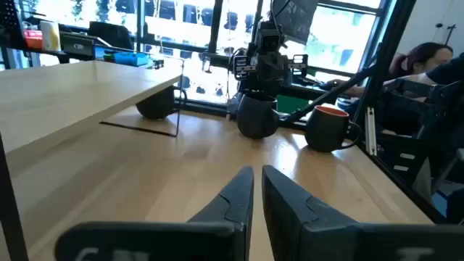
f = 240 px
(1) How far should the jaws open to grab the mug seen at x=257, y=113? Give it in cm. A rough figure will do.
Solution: 10 centimeters
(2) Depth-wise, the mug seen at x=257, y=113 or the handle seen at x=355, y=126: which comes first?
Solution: the mug
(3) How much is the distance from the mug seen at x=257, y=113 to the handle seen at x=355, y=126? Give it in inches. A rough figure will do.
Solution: 13 inches
